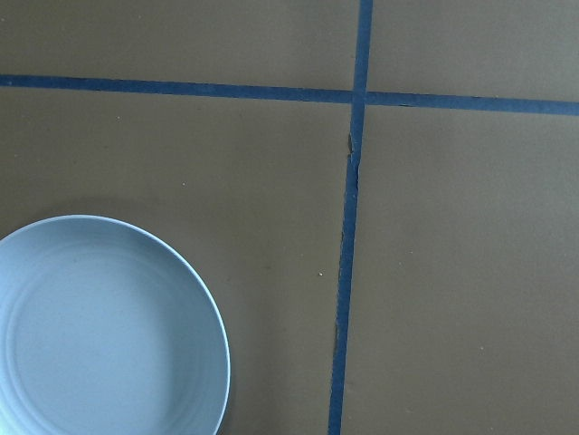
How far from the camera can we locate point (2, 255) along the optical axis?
1.052 feet

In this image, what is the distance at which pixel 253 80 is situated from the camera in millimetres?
331

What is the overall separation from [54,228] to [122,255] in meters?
0.054

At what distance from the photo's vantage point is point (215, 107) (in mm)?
333

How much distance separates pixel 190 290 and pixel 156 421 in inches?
4.39

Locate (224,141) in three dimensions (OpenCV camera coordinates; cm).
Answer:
(-5.2, -5.9, 33.3)

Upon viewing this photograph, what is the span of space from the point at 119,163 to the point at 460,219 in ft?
0.901

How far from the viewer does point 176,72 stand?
1.096 ft

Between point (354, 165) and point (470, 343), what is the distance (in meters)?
0.167

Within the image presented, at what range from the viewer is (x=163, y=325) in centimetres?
33.5

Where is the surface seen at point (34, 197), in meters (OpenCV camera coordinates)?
(-0.211, -0.016, 0.345)

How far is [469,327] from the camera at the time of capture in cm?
32.7

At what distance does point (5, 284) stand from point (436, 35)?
0.386 meters

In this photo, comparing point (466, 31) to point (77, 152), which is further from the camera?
point (77, 152)

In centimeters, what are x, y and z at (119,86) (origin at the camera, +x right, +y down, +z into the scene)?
(-13.8, -10.4, 33.7)

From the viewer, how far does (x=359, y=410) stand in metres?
0.335

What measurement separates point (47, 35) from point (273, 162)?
0.696 feet

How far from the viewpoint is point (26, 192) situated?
1.132ft

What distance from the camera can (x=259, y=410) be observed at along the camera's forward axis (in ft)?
1.115
